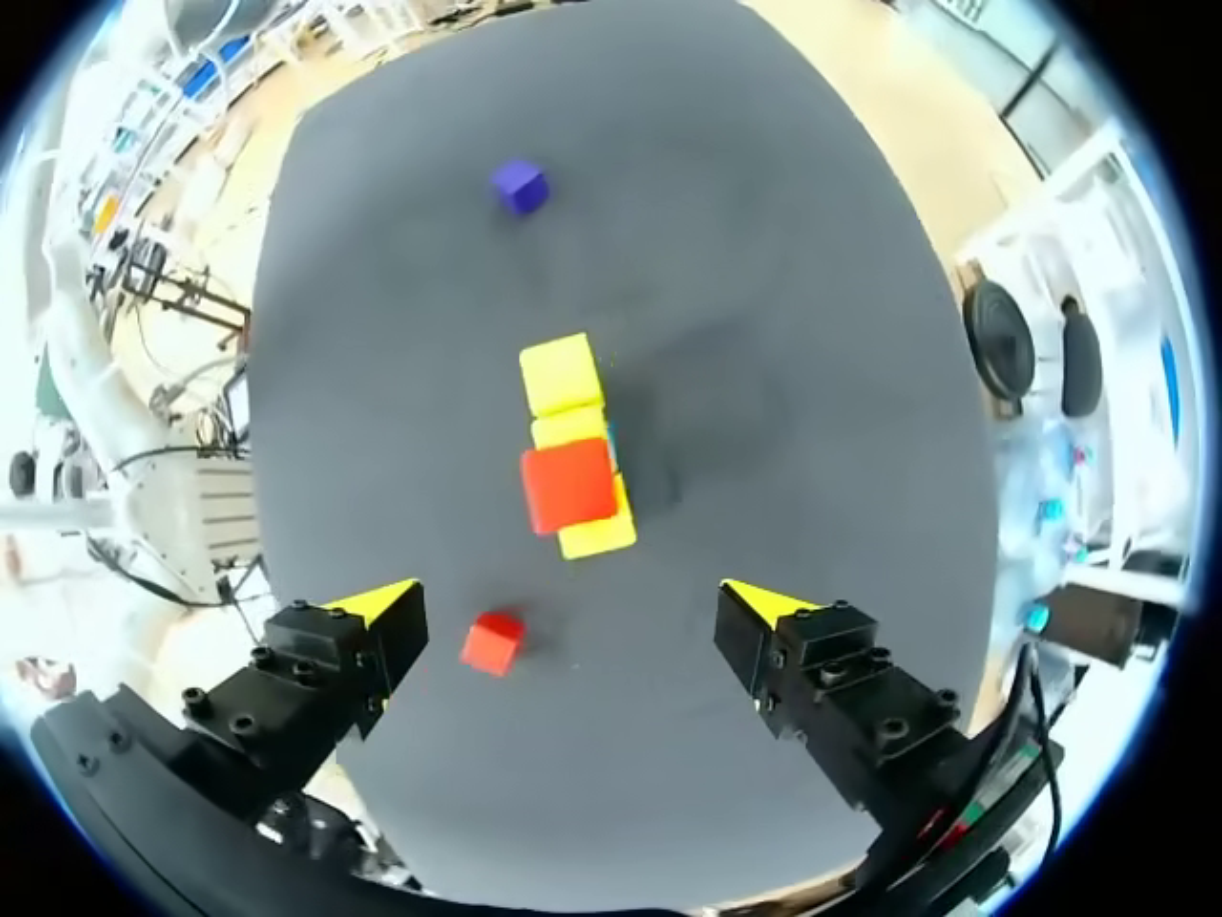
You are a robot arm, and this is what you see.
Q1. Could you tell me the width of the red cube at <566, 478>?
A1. 3.2 cm.

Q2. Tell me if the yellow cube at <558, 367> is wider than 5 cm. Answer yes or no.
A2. No.

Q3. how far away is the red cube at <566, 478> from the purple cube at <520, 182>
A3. 23.1 cm.

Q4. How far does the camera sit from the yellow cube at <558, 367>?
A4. 17.1 cm.

